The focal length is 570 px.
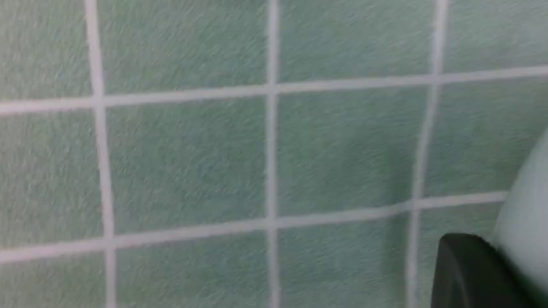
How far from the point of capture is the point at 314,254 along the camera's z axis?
0.182 m

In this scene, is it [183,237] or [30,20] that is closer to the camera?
[30,20]

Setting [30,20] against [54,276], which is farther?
[54,276]

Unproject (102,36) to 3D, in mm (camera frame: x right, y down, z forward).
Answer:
(-46, -31, 152)

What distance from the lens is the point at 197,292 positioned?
0.588 ft

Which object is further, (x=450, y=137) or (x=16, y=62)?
(x=450, y=137)

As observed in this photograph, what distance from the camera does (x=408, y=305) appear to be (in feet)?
0.636

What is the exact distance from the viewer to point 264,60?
161 millimetres

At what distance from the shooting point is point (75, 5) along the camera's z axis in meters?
0.148

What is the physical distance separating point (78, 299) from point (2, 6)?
0.282ft

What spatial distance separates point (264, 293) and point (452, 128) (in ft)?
0.256

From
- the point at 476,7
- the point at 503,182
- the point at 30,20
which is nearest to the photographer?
the point at 30,20

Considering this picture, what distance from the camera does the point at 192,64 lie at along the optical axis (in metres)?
0.158

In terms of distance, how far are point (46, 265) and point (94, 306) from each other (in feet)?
0.063

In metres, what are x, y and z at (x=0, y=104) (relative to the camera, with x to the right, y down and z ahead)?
(-0.073, -0.013, 0.153)

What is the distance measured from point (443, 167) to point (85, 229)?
0.110 metres

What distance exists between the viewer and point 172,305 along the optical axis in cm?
17.9

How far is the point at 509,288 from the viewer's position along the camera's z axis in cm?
9.7

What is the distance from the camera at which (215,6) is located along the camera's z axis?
0.508 ft

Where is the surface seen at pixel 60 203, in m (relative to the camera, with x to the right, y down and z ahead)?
(-0.061, 0.014, 0.164)

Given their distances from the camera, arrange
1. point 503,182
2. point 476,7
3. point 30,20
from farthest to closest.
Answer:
point 503,182, point 476,7, point 30,20

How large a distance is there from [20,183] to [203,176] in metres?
0.051

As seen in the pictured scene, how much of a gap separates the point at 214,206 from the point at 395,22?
75mm
